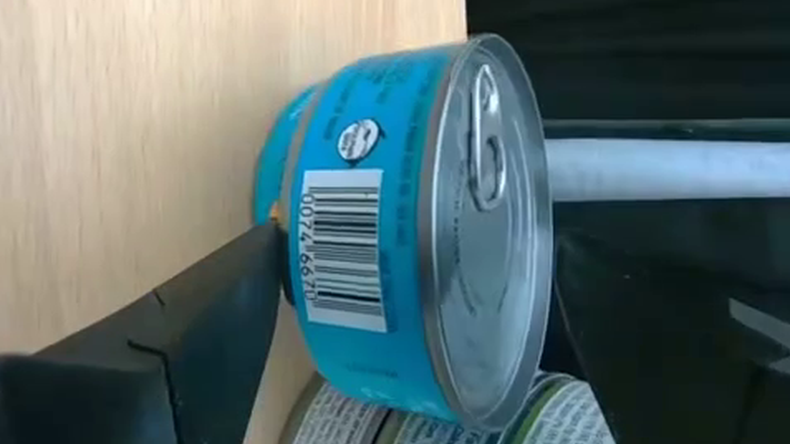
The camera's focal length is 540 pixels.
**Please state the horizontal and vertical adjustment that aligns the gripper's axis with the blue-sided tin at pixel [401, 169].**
0.2 inches to the left and 0.7 inches up to line up with the blue-sided tin.

